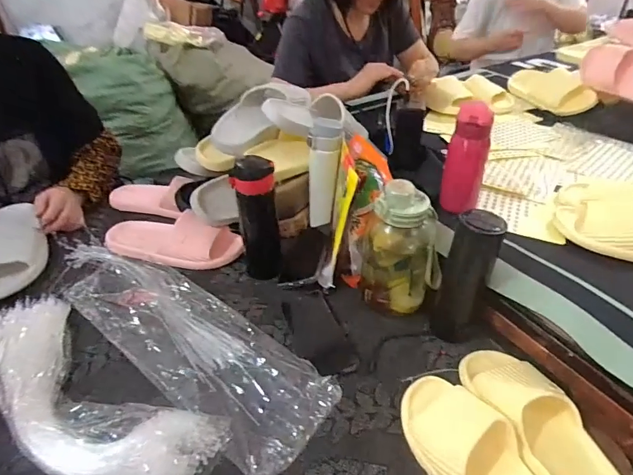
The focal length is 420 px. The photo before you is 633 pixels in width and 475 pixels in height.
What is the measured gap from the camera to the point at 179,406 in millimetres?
566

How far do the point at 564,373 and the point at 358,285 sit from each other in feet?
1.08

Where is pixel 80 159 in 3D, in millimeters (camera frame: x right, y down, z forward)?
(-517, -171, 972)

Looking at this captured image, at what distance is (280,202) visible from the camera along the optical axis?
798 mm

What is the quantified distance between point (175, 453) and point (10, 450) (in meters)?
0.21

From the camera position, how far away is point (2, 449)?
526 mm

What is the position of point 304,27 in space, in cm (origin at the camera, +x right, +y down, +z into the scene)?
(-3.0, -54.3, 109.9)

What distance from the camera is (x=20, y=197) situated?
39.73 inches

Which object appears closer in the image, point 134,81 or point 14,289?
point 14,289

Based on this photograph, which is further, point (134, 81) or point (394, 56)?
point (134, 81)

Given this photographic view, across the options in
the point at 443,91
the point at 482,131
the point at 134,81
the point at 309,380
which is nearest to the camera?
the point at 309,380

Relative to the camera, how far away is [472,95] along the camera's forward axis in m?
1.06

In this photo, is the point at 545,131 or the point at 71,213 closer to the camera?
the point at 71,213

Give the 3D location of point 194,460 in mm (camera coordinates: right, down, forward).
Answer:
(-135, 250, 486)

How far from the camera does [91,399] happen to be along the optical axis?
574 mm

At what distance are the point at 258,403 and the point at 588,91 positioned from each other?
1.03 meters

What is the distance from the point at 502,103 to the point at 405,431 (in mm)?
908

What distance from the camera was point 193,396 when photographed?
57.4 cm

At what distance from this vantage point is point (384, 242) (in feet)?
2.02

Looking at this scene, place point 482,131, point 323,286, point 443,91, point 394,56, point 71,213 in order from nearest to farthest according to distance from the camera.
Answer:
point 482,131 → point 323,286 → point 71,213 → point 443,91 → point 394,56

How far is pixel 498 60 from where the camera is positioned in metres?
1.62

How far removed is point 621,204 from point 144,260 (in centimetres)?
78.5

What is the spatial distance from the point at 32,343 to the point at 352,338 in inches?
17.24
